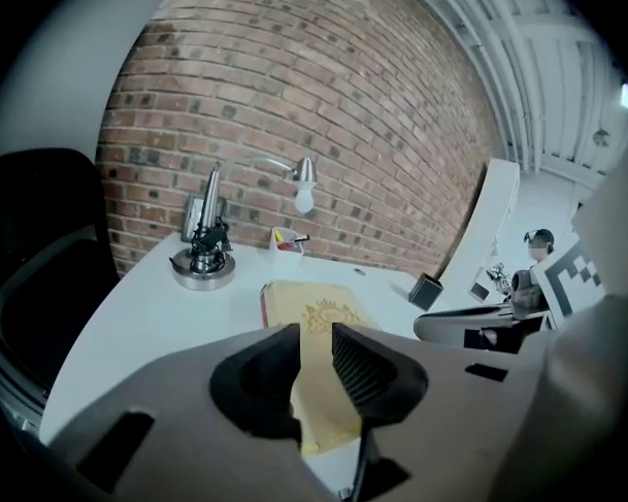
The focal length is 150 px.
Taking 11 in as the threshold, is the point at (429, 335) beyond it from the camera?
No
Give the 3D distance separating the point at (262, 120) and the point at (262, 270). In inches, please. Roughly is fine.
17
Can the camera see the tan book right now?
Yes
